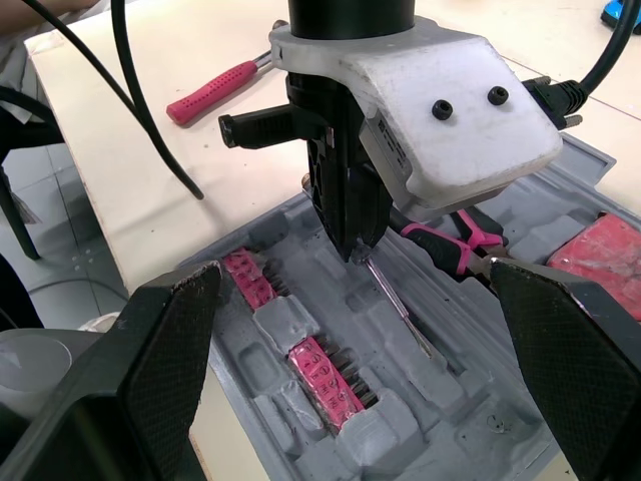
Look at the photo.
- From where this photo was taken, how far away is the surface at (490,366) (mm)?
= 191
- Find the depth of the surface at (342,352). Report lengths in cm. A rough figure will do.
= 21
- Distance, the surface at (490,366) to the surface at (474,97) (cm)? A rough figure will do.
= 14
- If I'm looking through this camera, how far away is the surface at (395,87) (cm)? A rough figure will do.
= 11
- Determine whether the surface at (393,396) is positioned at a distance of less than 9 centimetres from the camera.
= no
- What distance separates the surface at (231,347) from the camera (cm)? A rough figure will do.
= 22
